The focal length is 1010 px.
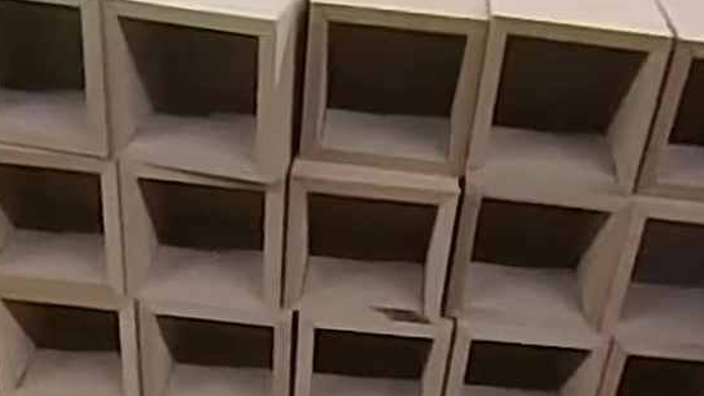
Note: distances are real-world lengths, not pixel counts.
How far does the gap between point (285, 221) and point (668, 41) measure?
0.484 feet

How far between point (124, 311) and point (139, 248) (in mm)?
28

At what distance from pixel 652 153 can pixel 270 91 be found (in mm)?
136

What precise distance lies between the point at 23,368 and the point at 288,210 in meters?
0.14

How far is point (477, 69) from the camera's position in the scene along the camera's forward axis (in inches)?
13.91

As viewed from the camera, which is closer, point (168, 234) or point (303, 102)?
point (303, 102)

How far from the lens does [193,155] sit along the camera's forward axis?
363 mm

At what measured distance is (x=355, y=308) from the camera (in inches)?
15.49

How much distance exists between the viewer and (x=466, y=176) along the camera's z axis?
0.37 m

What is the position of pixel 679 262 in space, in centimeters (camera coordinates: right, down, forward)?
(14.2, 2.8, 43.8)

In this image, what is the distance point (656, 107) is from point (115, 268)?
0.680 feet

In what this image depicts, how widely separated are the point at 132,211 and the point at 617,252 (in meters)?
0.18

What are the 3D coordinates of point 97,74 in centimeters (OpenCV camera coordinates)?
(-8.7, -4.2, 34.7)

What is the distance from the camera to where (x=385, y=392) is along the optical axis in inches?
17.32

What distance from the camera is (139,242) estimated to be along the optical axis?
0.38 metres

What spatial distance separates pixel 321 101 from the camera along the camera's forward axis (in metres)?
0.37

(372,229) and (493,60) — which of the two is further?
(372,229)

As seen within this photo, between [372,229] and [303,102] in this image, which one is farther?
[372,229]

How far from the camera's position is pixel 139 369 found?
41.1cm

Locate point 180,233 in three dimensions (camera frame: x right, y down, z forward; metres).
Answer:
(-0.069, 0.014, 0.407)

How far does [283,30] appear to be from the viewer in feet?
1.09
